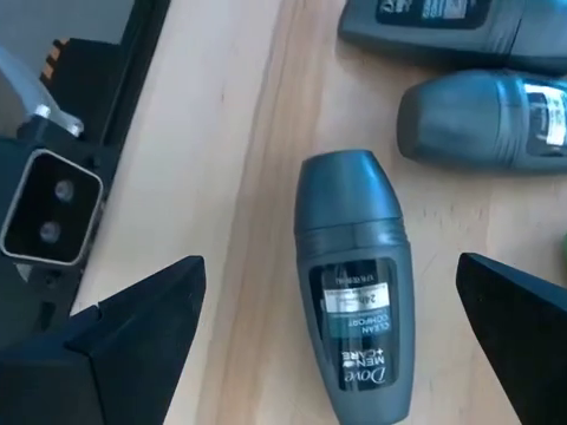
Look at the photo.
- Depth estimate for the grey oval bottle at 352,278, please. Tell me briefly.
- Close to 140 mm.
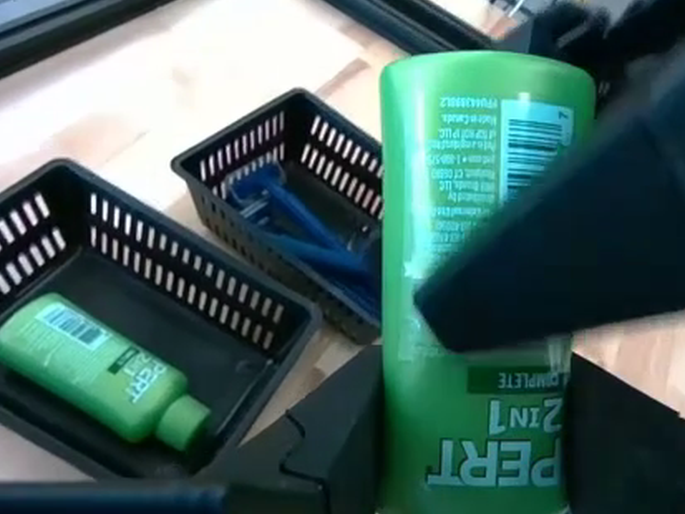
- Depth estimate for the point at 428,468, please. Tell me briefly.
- Close to 84 mm.
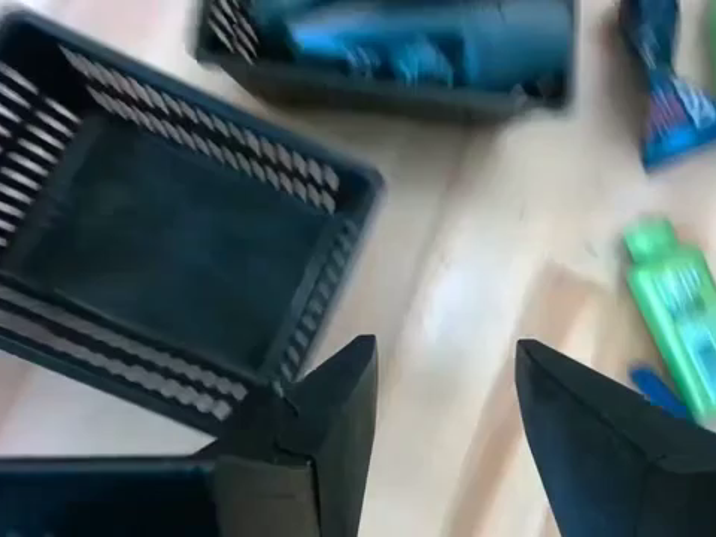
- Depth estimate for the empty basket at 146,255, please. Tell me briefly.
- Close to 227 mm.
